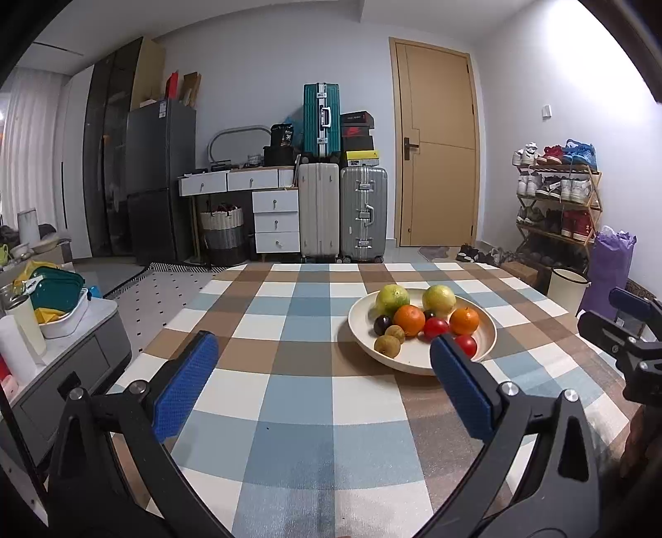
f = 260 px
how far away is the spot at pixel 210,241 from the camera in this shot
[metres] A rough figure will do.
Approx. 2.27 metres
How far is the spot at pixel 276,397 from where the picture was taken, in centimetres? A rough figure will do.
Approx. 25 centimetres
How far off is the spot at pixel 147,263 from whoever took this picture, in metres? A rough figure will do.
Approx. 2.41 metres
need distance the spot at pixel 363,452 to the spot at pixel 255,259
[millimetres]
Approx. 2386 millimetres
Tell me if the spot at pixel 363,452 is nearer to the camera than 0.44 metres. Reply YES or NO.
YES
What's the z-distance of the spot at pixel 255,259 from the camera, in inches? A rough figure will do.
Approx. 96 inches
